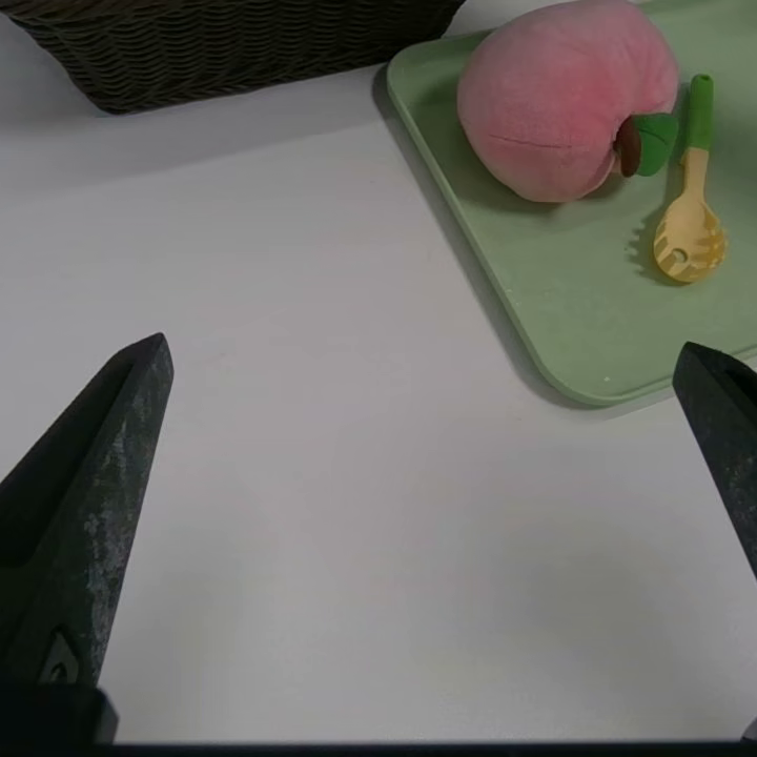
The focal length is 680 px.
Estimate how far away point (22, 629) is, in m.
0.068
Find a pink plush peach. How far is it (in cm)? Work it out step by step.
Position in the image: (568, 77)
Edge pixels: (467, 134), (676, 64)
Span in the image = √((676 - 467)² + (134 - 64)²) = 220 px
Physical span ≈ 11.4 cm
Depth = focal length · physical span / span in the image = 680 · 11.4 / 220 = 35.2 cm
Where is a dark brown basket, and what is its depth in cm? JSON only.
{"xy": [152, 54], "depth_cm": 36.1}
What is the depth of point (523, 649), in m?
0.285
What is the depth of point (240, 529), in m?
0.300
